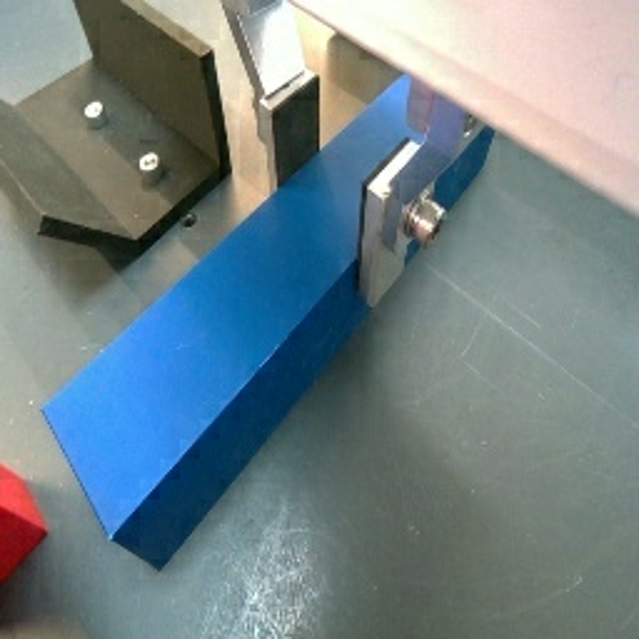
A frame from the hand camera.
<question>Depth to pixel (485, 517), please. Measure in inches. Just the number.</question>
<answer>5.0</answer>
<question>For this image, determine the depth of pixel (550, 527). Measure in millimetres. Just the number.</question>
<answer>125</answer>
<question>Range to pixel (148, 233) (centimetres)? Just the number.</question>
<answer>17.5</answer>
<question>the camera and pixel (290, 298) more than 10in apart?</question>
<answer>No</answer>
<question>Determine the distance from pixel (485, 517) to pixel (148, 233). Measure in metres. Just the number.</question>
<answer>0.160</answer>
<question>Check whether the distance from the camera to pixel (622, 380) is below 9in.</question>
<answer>Yes</answer>
